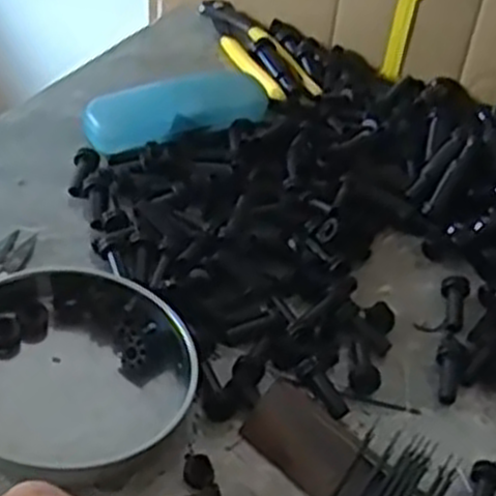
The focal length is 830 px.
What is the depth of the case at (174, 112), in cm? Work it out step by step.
Endpoints: (83, 130), (261, 89)
Real span: about 14.0 cm
Apparent span = sqrt((261 - 83)^2 + (130 - 89)^2) = 183 px
Depth = focal length * real span / apparent span = 830 * 14.0 / 183 = 63.5 cm
